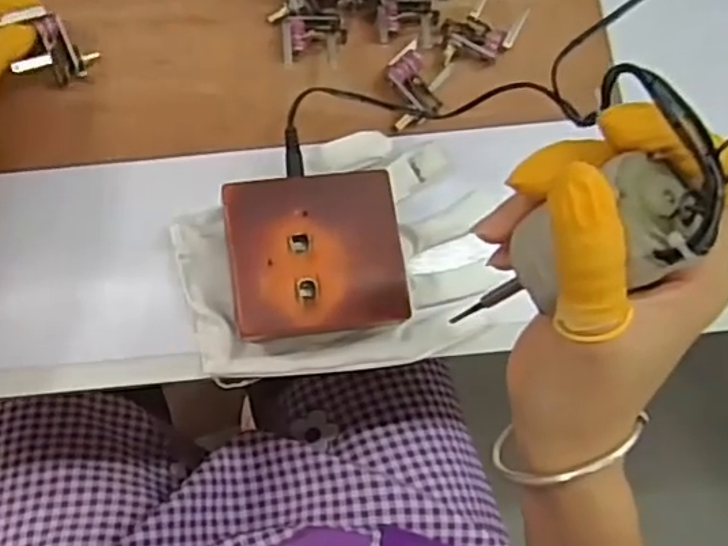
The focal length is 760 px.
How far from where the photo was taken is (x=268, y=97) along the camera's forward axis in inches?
16.15

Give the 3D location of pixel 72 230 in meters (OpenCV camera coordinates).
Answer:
(-0.153, -0.022, 0.385)

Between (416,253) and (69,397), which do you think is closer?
(416,253)

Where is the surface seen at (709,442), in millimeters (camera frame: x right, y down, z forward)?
(545, 273, 1303)

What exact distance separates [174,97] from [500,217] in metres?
0.20

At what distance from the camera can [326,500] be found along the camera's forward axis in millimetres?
505

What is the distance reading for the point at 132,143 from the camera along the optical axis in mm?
391

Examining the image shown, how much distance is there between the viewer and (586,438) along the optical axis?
28.2cm

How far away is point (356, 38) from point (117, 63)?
0.13 meters

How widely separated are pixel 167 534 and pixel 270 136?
261 mm

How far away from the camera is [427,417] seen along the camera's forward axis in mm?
552

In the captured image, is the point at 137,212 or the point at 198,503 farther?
the point at 198,503

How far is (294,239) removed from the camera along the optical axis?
0.37 meters

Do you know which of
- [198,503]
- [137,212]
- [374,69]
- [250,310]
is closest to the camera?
[250,310]

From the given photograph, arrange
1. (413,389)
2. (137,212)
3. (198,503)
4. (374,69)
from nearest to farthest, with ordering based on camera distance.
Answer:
(137,212) < (374,69) < (198,503) < (413,389)

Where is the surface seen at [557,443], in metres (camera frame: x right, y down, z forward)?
(0.068, 0.062, 0.286)

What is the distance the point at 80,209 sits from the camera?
1.268 feet

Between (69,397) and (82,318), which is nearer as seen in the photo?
(82,318)

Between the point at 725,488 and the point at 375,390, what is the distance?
957 millimetres

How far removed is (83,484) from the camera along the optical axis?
489 mm

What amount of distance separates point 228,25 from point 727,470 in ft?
3.84

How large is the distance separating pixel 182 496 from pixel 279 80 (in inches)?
10.79

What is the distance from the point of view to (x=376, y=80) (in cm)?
43.2
